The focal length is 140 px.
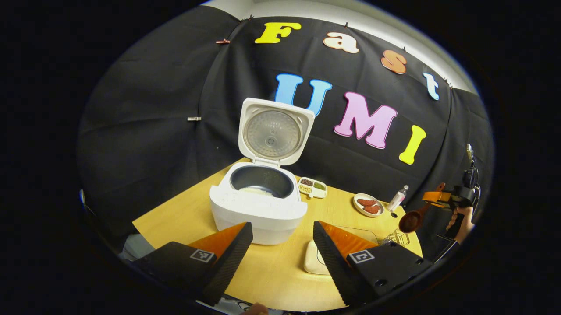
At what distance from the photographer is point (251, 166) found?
503mm

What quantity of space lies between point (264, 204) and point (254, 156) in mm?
277

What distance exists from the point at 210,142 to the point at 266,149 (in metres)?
0.626

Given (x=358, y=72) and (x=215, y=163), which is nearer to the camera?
(x=358, y=72)

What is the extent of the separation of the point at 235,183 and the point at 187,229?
239 mm

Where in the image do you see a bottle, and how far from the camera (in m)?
(397,198), 0.548 m

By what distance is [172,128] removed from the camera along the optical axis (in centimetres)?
64.8

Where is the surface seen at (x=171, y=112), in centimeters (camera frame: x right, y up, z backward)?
(-65.0, 32.2, -59.9)

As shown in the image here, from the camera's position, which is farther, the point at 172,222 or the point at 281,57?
the point at 281,57

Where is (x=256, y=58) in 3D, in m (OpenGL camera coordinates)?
(-0.164, 0.774, -0.689)

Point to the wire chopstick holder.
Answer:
(396, 237)

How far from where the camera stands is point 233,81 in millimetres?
764

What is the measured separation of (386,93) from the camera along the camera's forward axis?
1.862 feet

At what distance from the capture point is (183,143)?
77.7 cm

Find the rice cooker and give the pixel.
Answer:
(258, 210)

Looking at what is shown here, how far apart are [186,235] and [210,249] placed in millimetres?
347

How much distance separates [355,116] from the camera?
688mm

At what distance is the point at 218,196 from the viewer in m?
0.271

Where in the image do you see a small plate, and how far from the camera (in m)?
(368,204), 0.620 m

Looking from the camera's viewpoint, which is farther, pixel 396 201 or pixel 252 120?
pixel 396 201

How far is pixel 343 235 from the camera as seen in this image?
10.4 centimetres
